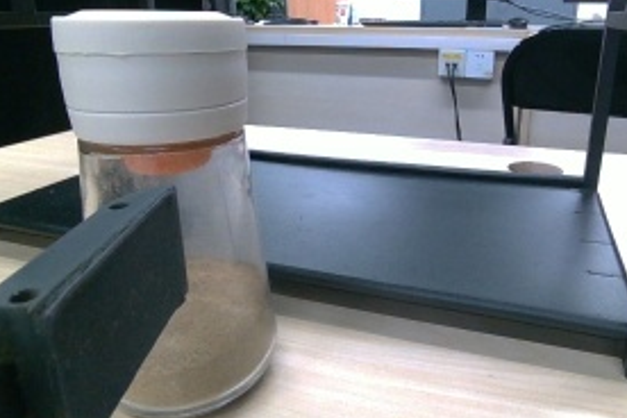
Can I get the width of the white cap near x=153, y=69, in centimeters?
approximately 4.4cm

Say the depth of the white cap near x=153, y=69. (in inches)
approximately 6.4in

